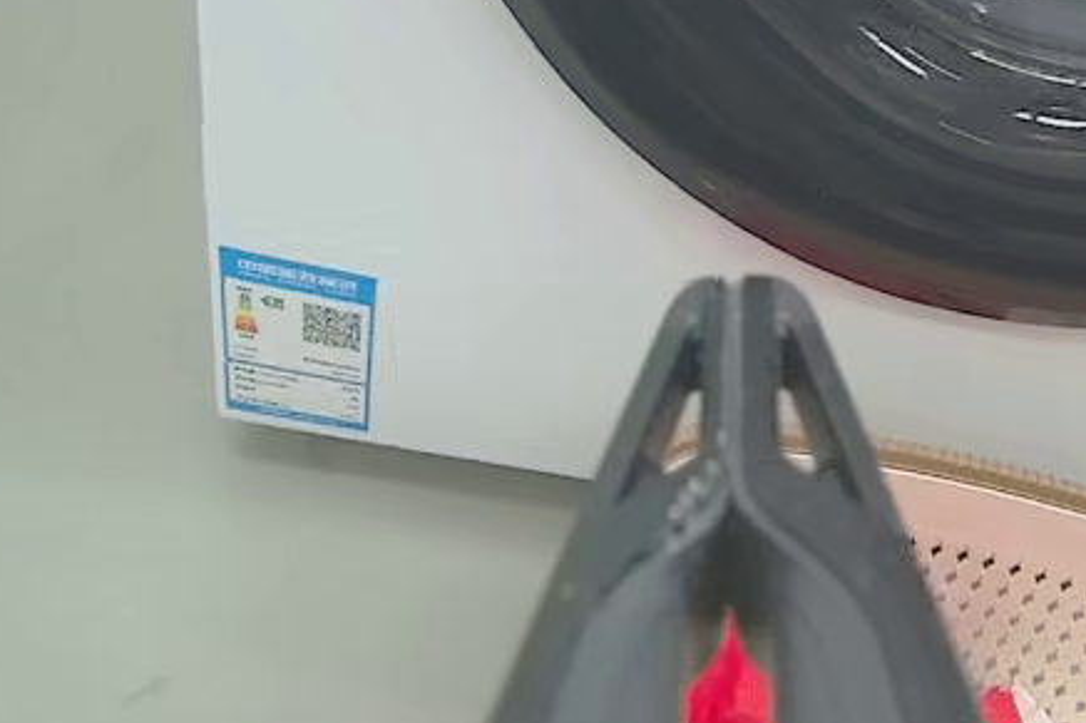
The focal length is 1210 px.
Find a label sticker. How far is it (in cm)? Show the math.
Location: (292, 306)
Opposite edges: (221, 335), (373, 345)
Span in pixels = √((373 − 221)² + (345 − 335)²) = 152 px
True span ≈ 7.1 cm
Distance = focal length × true span / span in pixels = 1210 × 7.1 / 152 = 56.5 cm
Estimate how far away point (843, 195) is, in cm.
45.2
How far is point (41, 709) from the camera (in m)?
0.50
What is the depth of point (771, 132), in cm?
44.0
